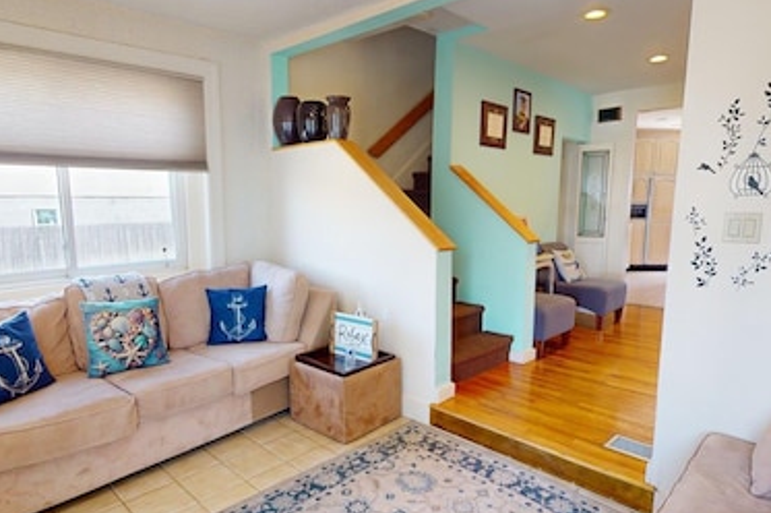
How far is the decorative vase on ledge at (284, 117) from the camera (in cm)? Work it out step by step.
Opposite edges: (286, 95), (285, 146)
Actual size ≈ 36.0 cm
Size in the image = √((286 - 285)² + (146 - 95)²) = 51 px
Focal length ≈ 490 px
Depth = focal length · actual size / size in the image = 490 · 36.0 / 51 = 345.9 cm
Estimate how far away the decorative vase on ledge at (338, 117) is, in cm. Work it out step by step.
Opposite edges: (338, 95), (338, 139)
Actual size ≈ 29.8 cm
Size in the image = 139 - 95 = 44 px
Depth = focal length · actual size / size in the image = 490 · 29.8 / 44 = 331.9 cm
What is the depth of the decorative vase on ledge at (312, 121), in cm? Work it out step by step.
Opposite edges: (312, 100), (312, 141)
Actual size ≈ 28.7 cm
Size in the image = 141 - 100 = 41 px
Depth = focal length · actual size / size in the image = 490 · 28.7 / 41 = 343.0 cm
